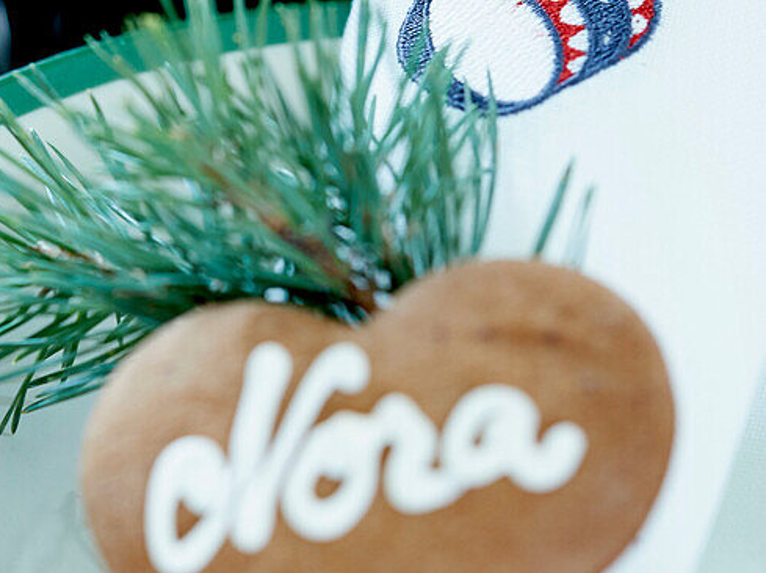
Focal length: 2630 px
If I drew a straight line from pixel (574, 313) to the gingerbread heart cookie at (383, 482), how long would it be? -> 3.5 centimeters
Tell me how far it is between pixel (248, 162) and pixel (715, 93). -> 7.6 centimeters
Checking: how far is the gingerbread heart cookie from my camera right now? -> 35.0 centimeters
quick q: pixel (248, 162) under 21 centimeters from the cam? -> nope
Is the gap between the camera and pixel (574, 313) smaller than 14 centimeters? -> nope
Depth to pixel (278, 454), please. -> 35.5 centimeters
